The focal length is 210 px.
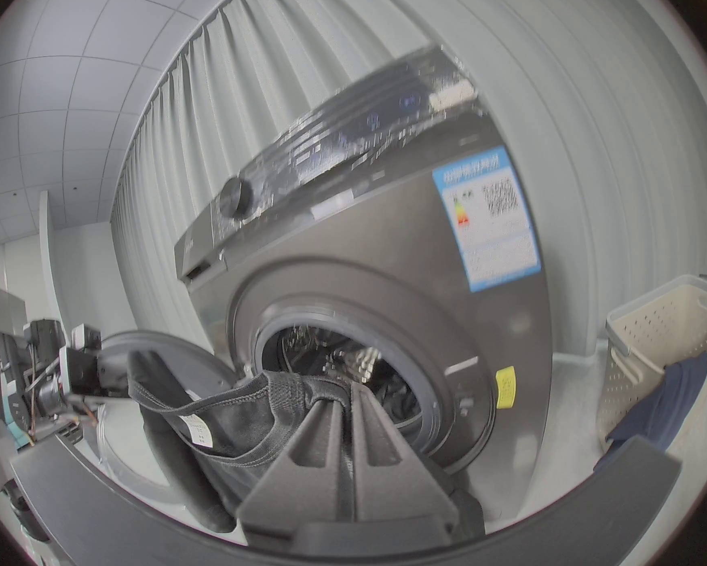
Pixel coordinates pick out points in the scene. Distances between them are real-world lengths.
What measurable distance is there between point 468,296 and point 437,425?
0.598 feet

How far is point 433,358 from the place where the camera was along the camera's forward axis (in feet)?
0.72

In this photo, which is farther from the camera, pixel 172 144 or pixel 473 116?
pixel 172 144

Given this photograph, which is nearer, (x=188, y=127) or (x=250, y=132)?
(x=250, y=132)

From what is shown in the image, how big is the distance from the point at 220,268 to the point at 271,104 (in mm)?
916

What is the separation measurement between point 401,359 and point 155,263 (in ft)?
7.61

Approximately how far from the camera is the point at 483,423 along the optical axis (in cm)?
21.1

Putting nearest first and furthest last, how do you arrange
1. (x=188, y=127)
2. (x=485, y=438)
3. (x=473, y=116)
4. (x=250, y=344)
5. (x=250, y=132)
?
(x=473, y=116) → (x=485, y=438) → (x=250, y=344) → (x=250, y=132) → (x=188, y=127)

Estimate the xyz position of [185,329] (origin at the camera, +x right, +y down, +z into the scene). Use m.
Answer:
(-1.478, 0.425, 1.510)

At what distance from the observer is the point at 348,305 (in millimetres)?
244

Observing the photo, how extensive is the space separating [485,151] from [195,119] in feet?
5.39

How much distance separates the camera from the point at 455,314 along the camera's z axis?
189mm

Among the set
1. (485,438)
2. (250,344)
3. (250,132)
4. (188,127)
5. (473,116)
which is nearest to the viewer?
(473,116)

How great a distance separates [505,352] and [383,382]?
0.48m

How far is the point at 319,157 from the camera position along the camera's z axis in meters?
0.19

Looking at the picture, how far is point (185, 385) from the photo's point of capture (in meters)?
0.30

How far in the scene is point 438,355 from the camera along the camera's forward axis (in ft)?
0.71

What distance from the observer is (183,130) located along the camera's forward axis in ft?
3.13

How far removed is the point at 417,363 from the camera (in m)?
0.23

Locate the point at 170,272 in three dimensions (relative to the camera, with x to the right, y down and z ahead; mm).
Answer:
(-1518, -78, 1382)

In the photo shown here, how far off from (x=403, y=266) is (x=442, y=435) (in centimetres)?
24.4

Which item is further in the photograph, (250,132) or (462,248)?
(250,132)

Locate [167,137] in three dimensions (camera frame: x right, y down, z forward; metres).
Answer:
(-1.446, -1.135, 1.050)
